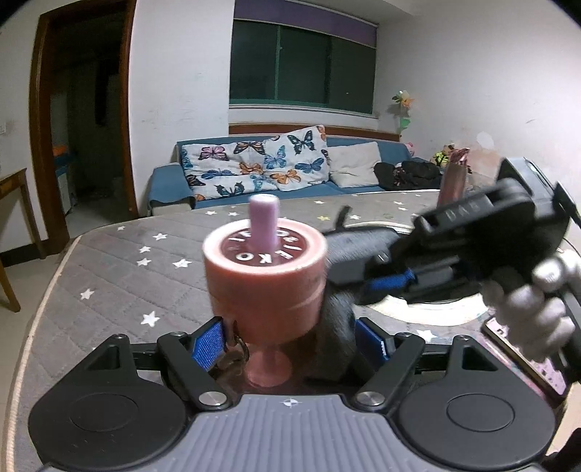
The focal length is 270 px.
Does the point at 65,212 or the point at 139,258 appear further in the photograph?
the point at 65,212

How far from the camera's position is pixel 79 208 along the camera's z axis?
2471 millimetres

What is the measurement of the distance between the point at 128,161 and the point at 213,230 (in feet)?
5.449

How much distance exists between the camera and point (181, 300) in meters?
0.308

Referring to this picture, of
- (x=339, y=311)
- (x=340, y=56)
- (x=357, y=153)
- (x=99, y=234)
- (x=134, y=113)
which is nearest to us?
(x=339, y=311)

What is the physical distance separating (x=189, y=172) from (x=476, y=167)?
241.2cm

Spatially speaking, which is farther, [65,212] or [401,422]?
[65,212]

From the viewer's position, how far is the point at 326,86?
260.6 cm

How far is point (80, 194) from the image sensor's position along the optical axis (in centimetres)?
285.7

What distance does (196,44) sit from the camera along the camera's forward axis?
1.400 m

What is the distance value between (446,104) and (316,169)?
1.556m

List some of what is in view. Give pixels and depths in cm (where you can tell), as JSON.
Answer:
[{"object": "phone", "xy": [523, 359]}, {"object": "pink cup-shaped container", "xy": [264, 275]}, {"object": "cloth", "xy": [337, 320], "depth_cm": 16.2}, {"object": "pale pink straw stub", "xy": [263, 221], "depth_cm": 14.7}]

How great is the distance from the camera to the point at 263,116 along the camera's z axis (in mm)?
2348

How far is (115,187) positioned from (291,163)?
2.486 meters

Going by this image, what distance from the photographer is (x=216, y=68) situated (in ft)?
5.126

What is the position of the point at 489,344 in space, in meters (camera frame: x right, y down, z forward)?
(0.236, 0.105, 0.250)

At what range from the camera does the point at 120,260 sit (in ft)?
1.238

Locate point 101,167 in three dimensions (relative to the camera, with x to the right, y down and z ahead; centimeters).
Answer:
(-275.8, -129.7, 302.2)
